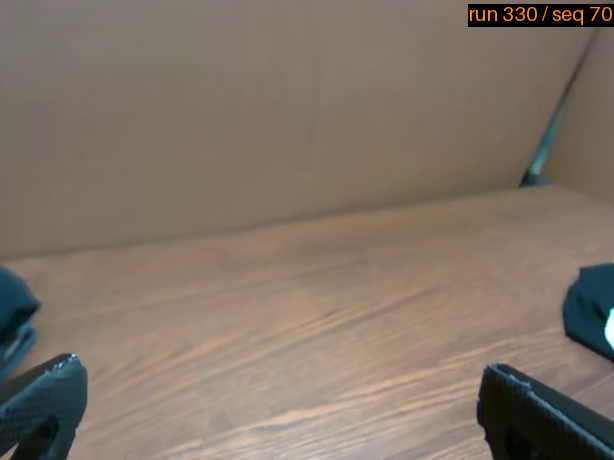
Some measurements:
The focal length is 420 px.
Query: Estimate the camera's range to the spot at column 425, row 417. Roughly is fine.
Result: Approx. 40 cm
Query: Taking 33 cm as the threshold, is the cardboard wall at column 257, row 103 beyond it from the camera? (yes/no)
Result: Yes
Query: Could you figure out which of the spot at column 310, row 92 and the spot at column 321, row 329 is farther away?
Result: The spot at column 310, row 92
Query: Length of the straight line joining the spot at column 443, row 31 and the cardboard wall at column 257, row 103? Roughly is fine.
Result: Approx. 34 cm
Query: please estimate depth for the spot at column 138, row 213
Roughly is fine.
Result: Approx. 62 cm
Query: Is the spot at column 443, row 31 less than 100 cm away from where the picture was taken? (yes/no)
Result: Yes
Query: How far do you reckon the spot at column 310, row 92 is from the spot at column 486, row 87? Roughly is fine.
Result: Approx. 39 cm
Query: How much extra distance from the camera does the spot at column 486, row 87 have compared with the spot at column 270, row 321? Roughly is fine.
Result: Approx. 32 cm
